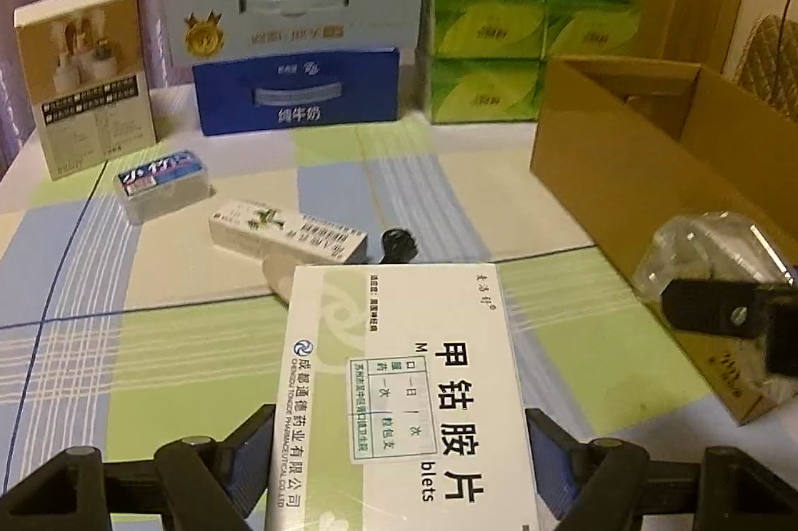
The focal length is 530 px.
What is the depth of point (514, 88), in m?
0.598
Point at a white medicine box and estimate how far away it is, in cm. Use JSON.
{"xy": [400, 397], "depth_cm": 14.5}
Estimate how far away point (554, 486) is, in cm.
11.7
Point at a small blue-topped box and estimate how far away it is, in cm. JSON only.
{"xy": [164, 184], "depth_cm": 44.3}
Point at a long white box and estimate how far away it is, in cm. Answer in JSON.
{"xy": [286, 233], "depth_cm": 40.1}
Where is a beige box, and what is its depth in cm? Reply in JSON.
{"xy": [86, 76], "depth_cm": 45.2}
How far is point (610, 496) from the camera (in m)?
0.079
